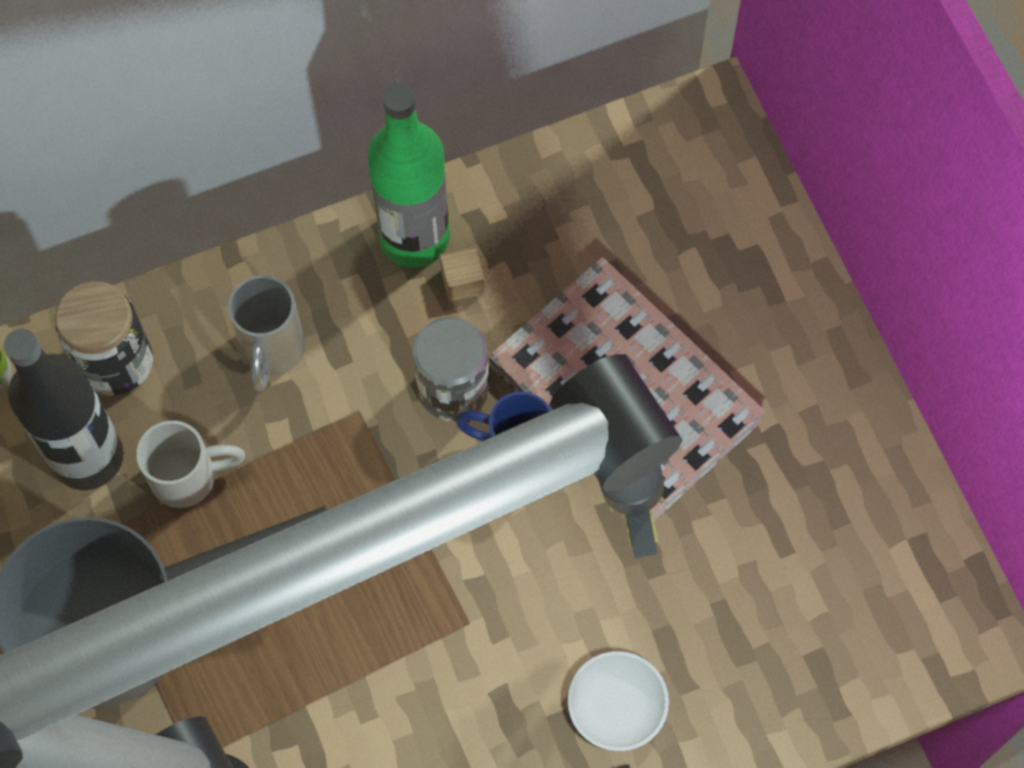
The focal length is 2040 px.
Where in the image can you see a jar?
(104,337)

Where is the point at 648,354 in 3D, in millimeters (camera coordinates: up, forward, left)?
(31, 2121, -142)

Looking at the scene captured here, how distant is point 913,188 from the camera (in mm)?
1908

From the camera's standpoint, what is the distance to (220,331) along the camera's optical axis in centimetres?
216.3

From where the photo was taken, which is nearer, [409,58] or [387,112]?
[387,112]

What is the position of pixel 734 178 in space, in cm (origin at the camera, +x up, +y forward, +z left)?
(22.4, 222.6, -24.2)

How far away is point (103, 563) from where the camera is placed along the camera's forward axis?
2.064 metres

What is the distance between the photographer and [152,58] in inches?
79.61

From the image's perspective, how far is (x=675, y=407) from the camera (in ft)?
6.888

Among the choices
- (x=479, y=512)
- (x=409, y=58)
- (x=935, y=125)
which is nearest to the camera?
(x=479, y=512)

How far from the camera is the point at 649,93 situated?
2265 mm

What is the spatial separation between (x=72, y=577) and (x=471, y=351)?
1.518ft

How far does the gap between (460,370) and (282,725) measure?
39.1cm

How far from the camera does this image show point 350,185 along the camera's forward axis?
2.424 m

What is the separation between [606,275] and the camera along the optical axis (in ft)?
7.068

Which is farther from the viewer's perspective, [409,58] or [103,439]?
[409,58]

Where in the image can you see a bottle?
(62, 414)

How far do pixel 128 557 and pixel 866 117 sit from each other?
33.55 inches

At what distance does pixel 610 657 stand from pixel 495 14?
70.5cm
